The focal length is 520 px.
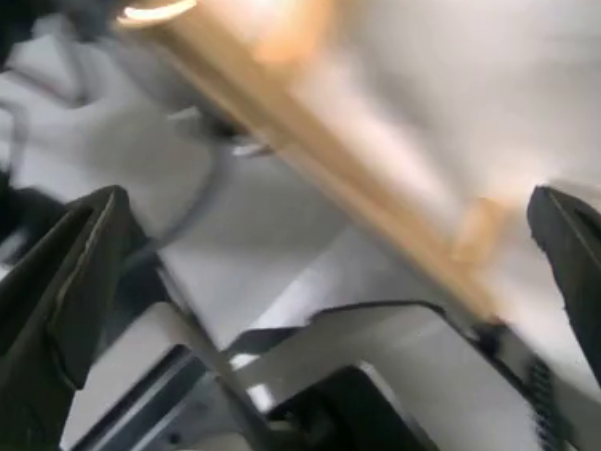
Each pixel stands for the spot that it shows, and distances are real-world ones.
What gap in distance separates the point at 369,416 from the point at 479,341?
135 mm

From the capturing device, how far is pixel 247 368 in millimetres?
634

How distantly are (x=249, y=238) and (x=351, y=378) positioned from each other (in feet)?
1.19

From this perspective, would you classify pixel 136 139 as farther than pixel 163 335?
Yes

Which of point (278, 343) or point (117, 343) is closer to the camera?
point (117, 343)

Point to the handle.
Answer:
(311, 137)

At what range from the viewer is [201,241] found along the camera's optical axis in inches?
32.07

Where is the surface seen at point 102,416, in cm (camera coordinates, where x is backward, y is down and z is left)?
(-37.5, 13.9, 14.3)

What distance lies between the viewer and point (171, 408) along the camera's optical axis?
1.233ft

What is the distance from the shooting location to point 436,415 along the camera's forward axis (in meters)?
0.51

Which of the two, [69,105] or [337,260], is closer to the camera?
[69,105]

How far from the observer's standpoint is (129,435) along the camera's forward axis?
37.4cm

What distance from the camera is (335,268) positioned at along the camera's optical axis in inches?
36.64

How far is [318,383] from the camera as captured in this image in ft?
1.88

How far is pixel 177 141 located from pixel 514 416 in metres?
0.49

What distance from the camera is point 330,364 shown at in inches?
22.83

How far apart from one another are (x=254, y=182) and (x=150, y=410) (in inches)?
18.35

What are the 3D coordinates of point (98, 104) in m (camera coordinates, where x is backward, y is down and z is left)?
(-0.582, -0.138, 0.230)
